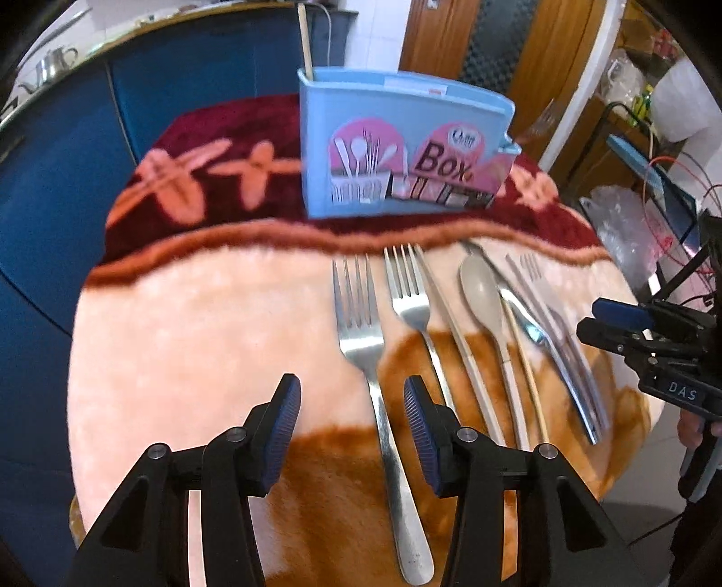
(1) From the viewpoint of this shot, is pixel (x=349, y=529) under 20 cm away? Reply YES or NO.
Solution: YES
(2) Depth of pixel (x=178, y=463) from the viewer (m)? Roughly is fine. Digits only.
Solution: 0.07
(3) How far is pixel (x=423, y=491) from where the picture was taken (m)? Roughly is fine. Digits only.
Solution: 0.12
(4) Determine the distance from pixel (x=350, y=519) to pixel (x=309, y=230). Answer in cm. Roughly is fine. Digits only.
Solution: 19
